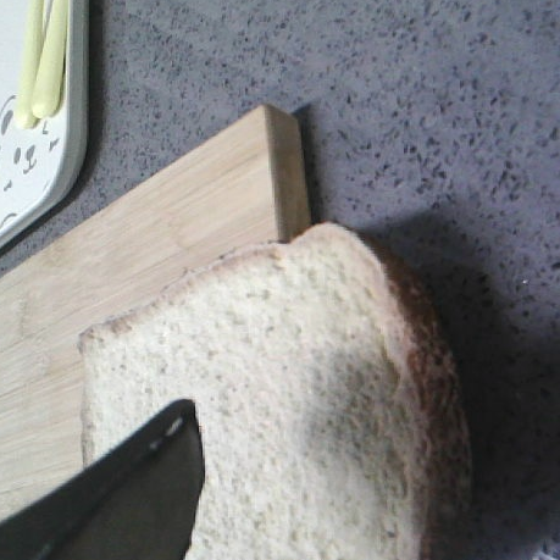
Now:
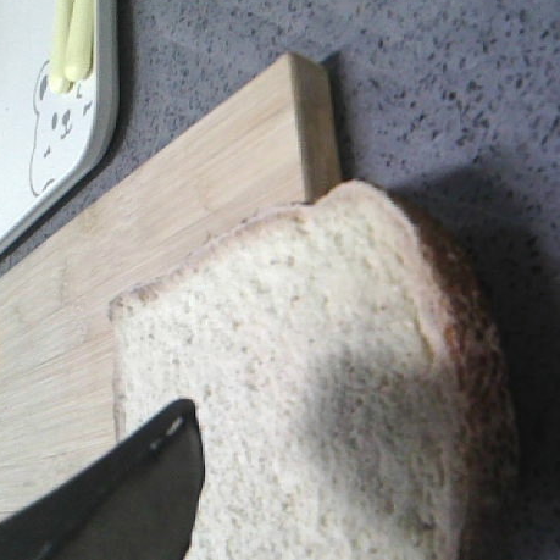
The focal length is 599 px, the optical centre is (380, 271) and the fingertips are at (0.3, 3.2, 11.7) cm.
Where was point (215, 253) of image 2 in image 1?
[192, 286]
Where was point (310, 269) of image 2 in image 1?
[285, 301]
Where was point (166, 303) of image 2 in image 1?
[139, 334]
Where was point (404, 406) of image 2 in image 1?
[371, 425]
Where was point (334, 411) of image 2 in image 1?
[306, 433]
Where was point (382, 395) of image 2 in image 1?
[351, 416]
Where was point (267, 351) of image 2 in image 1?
[242, 379]
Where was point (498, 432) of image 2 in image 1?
[454, 447]
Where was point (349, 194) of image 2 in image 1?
[322, 234]
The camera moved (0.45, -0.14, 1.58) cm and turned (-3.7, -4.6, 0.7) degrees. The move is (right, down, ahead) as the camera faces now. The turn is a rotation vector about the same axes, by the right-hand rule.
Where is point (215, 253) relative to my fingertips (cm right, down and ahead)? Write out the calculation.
Match in image 1: (192, 286)
Lens distortion: small
Without the rotation = (192, 286) rotated by (3.7, 4.6, -0.7) degrees = (244, 249)
Parallax in x = 244 - 215 = 29 px
Pixels from centre = 244 - 380 = -136 px
Depth = (focal length × move right - pixels from centre × move ahead) / parallax = (599 × 0.45 - (-136) × 1.58) / 29 = (269.55 - (-214.88)) / 29 = 484.43 / 29 = 16.7 cm
Right of the camera = (x - centre x) × depth / focal length = (215 - 380) × 16.7 / 599 = -4.6 cm
Down from the camera = (y - centre y) × depth / focal length = (253 - 271) × 16.7 / 599 = -0.5 cm
Offset = (right, down, depth) - fingertips = (-4.6, -0.5, 16.7) - (0.3, 3.2, 11.7) = (-4.9, -3.7, 5.0) cm
Between the fingers? no
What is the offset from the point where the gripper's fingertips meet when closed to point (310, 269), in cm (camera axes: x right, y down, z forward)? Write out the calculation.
Match in image 1: (285, 301)
Lens distortion: small
Without the rotation = (285, 301) rotated by (3.7, 4.6, -0.7) degrees = (334, 263)
Parallax in x = 334 - 310 = 24 px
Pixels from centre = 334 - 380 = -46 px
Depth = (focal length × move right - pixels from centre × move ahead) / parallax = (599 × 0.45 - (-46) × 1.58) / 24 = (269.55 - (-72.68)) / 24 = 342.23 / 24 = 14.3 cm
Right of the camera = (x - centre x) × depth / focal length = (310 - 380) × 14.3 / 599 = -1.7 cm
Down from the camera = (y - centre y) × depth / focal length = (269 - 271) × 14.3 / 599 = 0.0 cm
Offset = (right, down, depth) - fingertips = (-1.7, 0.0, 14.3) - (0.3, 3.2, 11.7) = (-2.0, -3.2, 2.6) cm
Between the fingers? no
